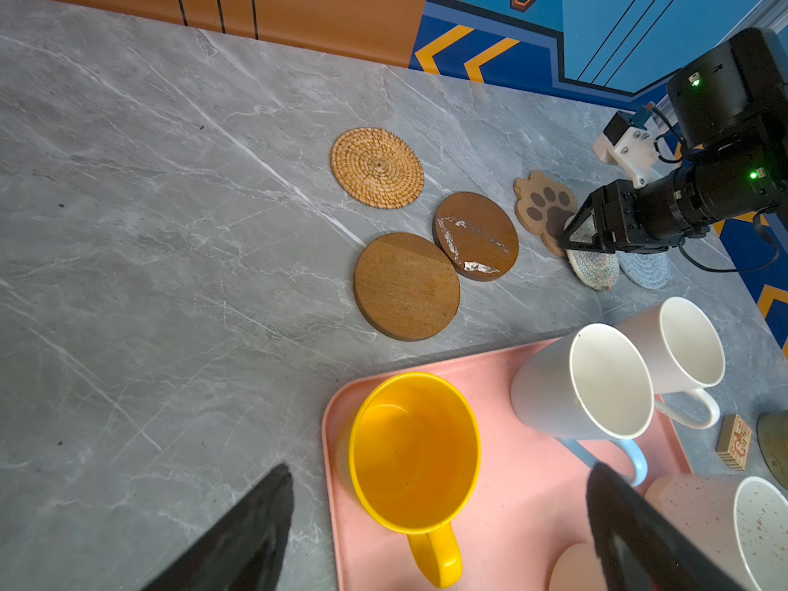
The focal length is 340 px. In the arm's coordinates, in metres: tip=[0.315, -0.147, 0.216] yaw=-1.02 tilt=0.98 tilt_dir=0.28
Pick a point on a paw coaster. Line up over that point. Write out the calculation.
Paw coaster: pixel (545, 198)
Where the gripper would land: (343, 478)
Gap right in the picture ≈ 0.239 m
Gap up in the picture ≈ 0.325 m
Picture right, in the arm's axes = (cos(yaw), sin(yaw)) = (cos(-1.02), sin(-1.02)) = (0.523, -0.852)
Picture up, in the arm's axes = (-sin(yaw), cos(yaw)) = (0.852, 0.523)
Move = gap right * picture right + gap up * picture up = 0.239 * (0.523, -0.852) + 0.325 * (0.852, 0.523) = (0.402, -0.034) m
Target = tip + move = (0.315, -0.147) + (0.402, -0.034) = (0.717, -0.181) m
Length of the move = sqrt(0.402^2 + (-0.034)^2) = 0.403 m
Lined up already (within 0.02 m)? 0.403 >= 0.02, so no
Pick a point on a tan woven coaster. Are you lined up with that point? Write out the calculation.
Tan woven coaster: pixel (375, 165)
Where the gripper would land: (343, 478)
Gap right in the picture ≈ -0.001 m
Gap up in the picture ≈ 0.299 m
Picture right, in the arm's axes = (cos(yaw), sin(yaw)) = (cos(-1.02), sin(-1.02)) = (0.523, -0.852)
Picture up, in the arm's axes = (-sin(yaw), cos(yaw)) = (0.852, 0.523)
Move = gap right * picture right + gap up * picture up = -0.001 * (0.523, -0.852) + 0.299 * (0.852, 0.523) = (0.254, 0.157) m
Target = tip + move = (0.315, -0.147) + (0.254, 0.157) = (0.569, 0.010) m
Length of the move = sqrt(0.254^2 + 0.157^2) = 0.299 m
Lined up (within 0.02 m)? 0.299 >= 0.02, so no
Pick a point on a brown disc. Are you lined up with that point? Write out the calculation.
Brown disc: pixel (405, 277)
Where the gripper would land: (343, 478)
Gap right in the picture ≈ 0.039 m
Gap up in the picture ≈ 0.167 m
Picture right, in the arm's axes = (cos(yaw), sin(yaw)) = (cos(-1.02), sin(-1.02)) = (0.523, -0.852)
Picture up, in the arm's axes = (-sin(yaw), cos(yaw)) = (0.852, 0.523)
Move = gap right * picture right + gap up * picture up = 0.039 * (0.523, -0.852) + 0.167 * (0.852, 0.523) = (0.163, 0.054) m
Target = tip + move = (0.315, -0.147) + (0.163, 0.054) = (0.478, -0.093) m
Length of the move = sqrt(0.163^2 + 0.054^2) = 0.172 m
Lined up (within 0.02 m)? 0.172 >= 0.02, so no
